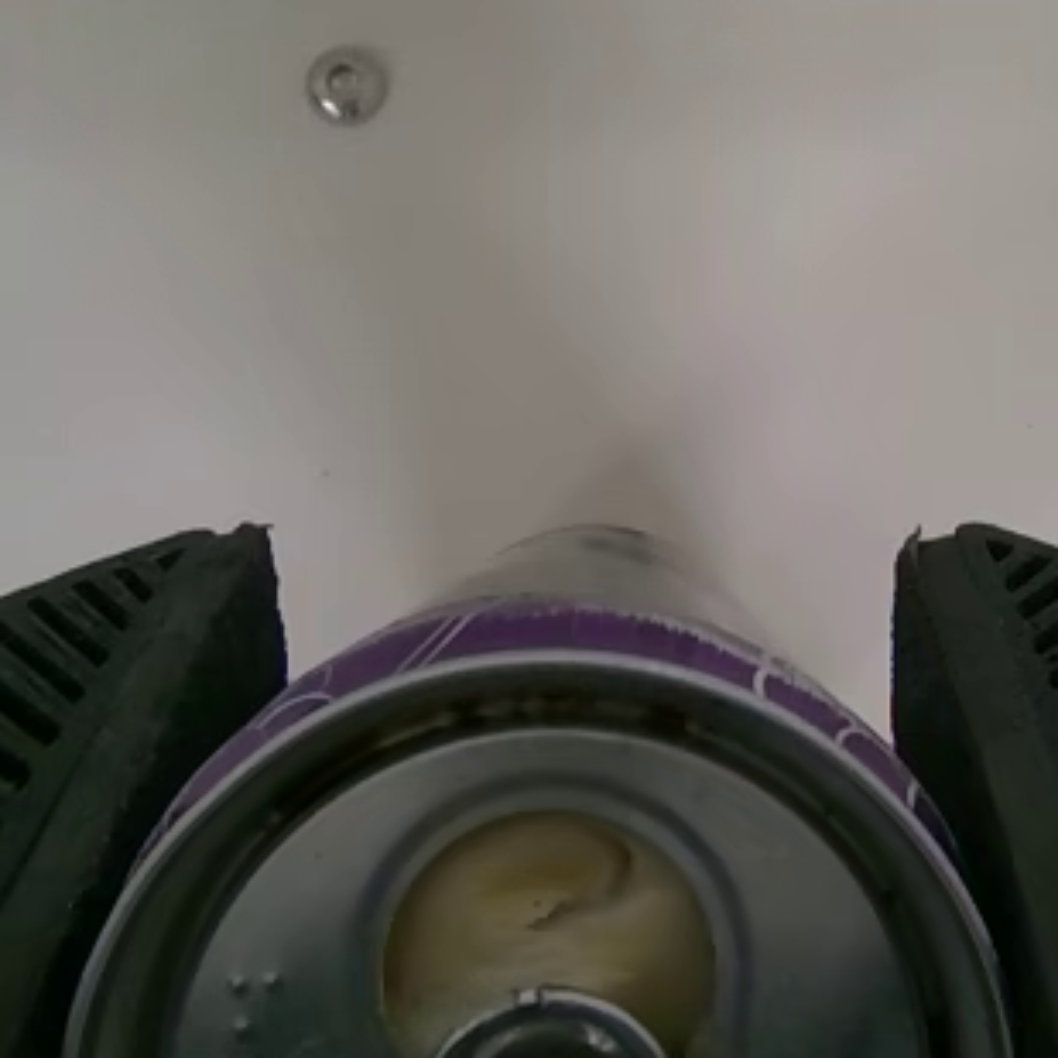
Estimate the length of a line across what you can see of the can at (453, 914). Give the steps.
Actual span ≈ 5.0 cm
Edge pixels: (114, 914), (974, 914)
Span in pixels = 974 - 114 = 860 px
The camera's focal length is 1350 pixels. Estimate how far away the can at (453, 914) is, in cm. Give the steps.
Depth = focal length × actual span / span in pixels = 1350 × 5.0 / 860 = 7.8 cm
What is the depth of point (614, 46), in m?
0.24
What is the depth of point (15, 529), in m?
0.23
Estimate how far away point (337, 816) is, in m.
0.08
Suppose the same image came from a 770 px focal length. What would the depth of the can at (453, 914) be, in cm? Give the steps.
Depth = focal length × actual span / span in pixels = 770 × 5.0 / 860 = 4.5 cm
